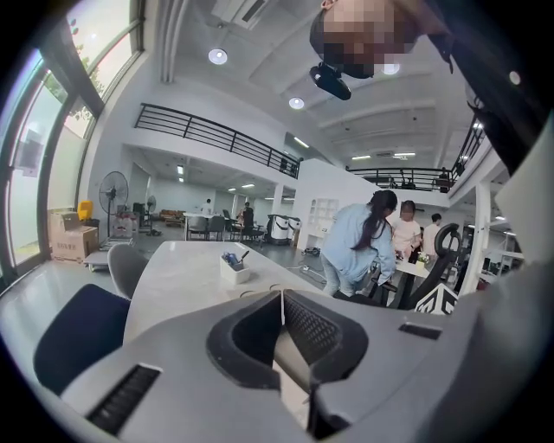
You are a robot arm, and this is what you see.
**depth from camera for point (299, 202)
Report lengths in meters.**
Its depth is about 5.131 m.

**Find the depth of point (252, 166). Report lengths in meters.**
Somewhere near 4.201 m.

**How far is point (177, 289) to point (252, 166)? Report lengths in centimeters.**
I get 443.5 cm.

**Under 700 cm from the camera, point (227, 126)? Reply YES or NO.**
YES

